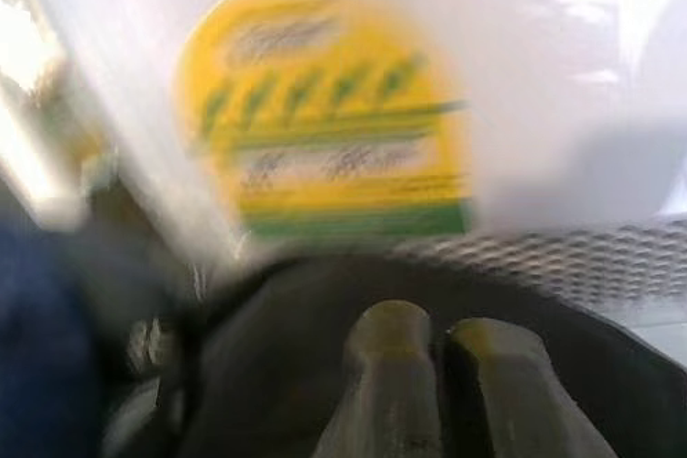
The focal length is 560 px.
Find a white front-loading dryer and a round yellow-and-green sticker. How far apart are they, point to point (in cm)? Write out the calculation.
White front-loading dryer: at (604, 66), depth ≈ 12.6 cm
Round yellow-and-green sticker: at (327, 108), depth ≈ 14.1 cm
Gap in the image plane ≈ 6.5 cm
Depth gap = 14.1 - 12.6 = 1.5 cm
Total distance = √(gap in the image plane² + depth gap²) = √(6.5² + 1.5²) = 6.7 cm
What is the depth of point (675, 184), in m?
0.144
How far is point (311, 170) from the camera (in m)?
0.155
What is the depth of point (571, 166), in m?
0.143
